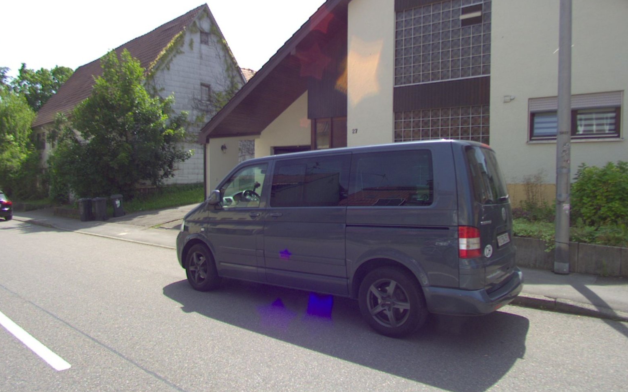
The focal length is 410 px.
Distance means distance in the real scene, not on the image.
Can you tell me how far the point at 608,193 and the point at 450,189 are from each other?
15.7 ft

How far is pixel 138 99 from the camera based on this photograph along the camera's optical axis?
56.6 feet

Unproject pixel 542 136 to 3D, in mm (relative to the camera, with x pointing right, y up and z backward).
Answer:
(5175, 1335, -9473)

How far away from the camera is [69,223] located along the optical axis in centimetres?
1627

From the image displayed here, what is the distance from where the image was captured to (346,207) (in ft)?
14.2

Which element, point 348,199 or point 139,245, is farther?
point 139,245

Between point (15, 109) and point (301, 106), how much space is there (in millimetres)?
24085

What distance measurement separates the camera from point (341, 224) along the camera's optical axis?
4.32 metres

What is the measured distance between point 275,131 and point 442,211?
42.6 ft

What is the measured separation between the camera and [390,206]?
404cm

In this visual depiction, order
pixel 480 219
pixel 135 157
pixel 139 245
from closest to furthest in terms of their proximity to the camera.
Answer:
1. pixel 480 219
2. pixel 139 245
3. pixel 135 157

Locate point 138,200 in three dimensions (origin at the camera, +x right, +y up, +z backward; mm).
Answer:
(-8291, -189, -18680)

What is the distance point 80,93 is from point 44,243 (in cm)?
1932

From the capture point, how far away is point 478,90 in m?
10.3

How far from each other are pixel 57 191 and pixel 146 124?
9316mm

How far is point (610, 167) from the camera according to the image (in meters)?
7.56

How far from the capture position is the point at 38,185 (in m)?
28.2

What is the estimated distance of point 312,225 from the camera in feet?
15.0

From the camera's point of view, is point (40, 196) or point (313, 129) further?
point (40, 196)

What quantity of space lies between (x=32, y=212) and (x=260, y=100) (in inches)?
686

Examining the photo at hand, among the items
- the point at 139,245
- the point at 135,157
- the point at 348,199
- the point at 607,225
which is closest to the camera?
the point at 348,199

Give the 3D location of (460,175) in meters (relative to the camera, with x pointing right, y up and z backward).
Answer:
(1.32, 0.18, -3.75)
